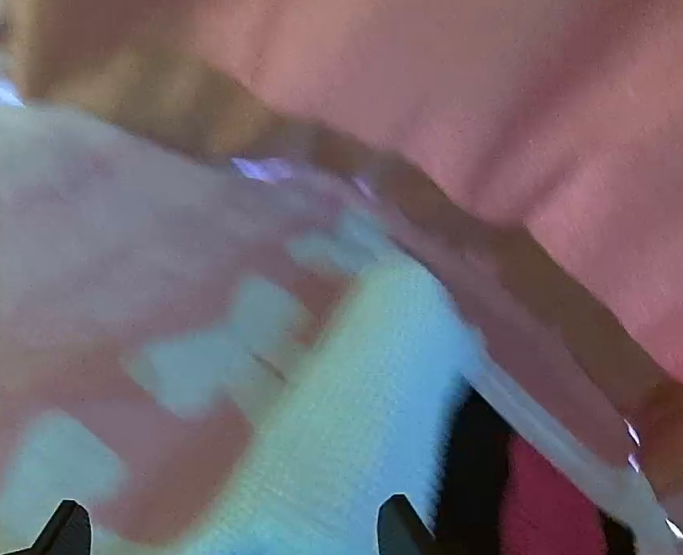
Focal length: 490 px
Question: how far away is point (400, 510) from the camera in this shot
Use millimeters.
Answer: 98 mm.

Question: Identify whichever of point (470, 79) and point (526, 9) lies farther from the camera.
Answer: Point (470, 79).

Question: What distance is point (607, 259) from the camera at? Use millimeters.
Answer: 343 mm.

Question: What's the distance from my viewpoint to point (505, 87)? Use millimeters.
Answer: 289 mm.

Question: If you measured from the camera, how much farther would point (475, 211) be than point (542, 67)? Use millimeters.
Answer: 89 mm.

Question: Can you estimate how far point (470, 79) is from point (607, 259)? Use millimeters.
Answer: 171 mm.

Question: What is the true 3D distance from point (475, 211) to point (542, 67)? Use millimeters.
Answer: 127 mm.

